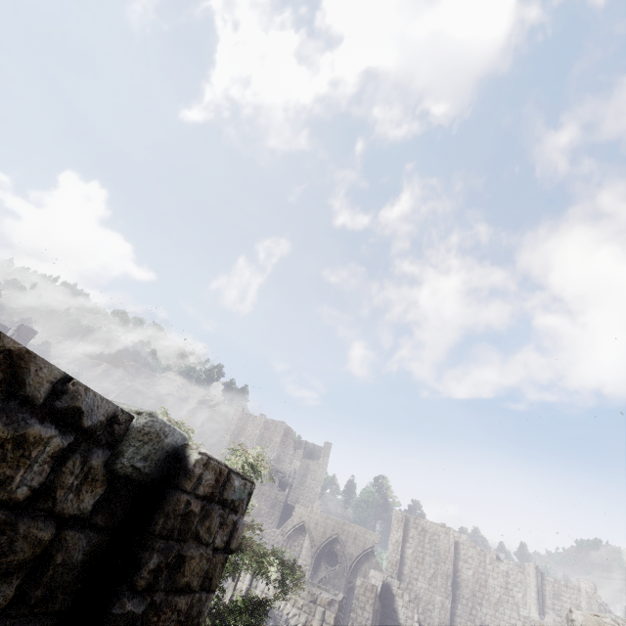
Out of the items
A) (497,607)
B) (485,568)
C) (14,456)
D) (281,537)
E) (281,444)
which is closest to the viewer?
(14,456)

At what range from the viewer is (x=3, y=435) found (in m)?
1.73

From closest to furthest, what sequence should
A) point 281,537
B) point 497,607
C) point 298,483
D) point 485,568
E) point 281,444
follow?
point 497,607, point 485,568, point 281,537, point 298,483, point 281,444

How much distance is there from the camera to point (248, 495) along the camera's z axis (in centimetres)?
358

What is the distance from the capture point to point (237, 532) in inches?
131

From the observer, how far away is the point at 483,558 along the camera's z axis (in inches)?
1227

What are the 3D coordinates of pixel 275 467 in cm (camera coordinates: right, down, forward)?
(-654, 2676, 5438)

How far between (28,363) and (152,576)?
6.05 ft

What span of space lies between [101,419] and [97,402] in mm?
134

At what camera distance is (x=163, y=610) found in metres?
2.51

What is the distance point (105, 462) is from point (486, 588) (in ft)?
136

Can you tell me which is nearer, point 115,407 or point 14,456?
point 14,456

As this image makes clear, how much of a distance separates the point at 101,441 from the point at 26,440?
1.57 feet

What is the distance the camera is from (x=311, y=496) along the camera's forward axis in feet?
181

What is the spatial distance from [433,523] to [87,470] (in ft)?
135

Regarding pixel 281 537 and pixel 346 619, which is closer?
pixel 346 619

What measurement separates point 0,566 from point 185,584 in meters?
1.49

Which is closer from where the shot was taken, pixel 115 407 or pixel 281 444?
pixel 115 407

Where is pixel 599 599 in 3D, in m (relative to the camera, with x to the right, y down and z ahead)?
(29.28, 29.28, 32.03)

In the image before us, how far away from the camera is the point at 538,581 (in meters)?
35.3

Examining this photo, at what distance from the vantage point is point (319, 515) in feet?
120

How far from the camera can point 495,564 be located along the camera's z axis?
30.7 m

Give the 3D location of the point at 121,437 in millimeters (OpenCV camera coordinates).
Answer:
(-1466, 956, 2400)
